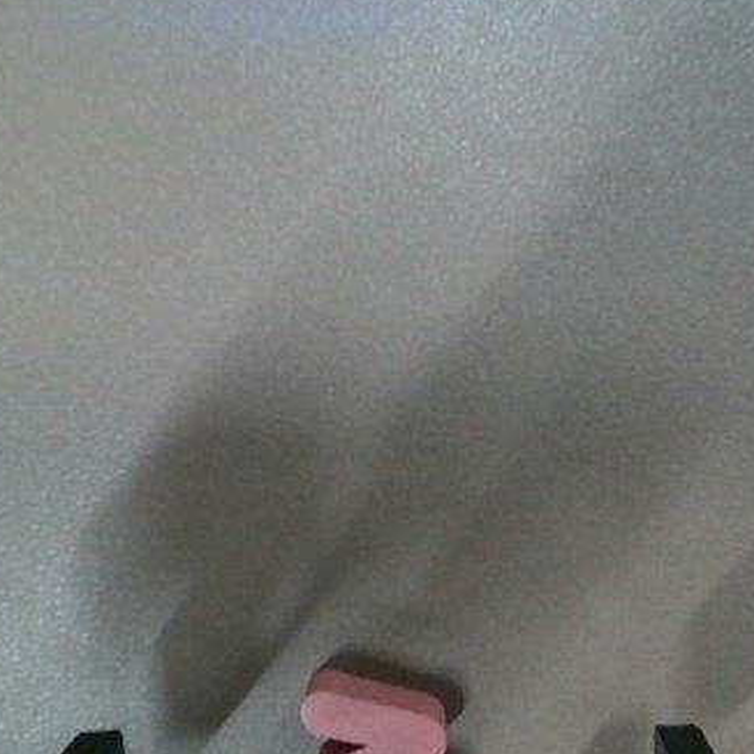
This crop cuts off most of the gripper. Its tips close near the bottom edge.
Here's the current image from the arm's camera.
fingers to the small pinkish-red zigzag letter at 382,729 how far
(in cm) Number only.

0.9

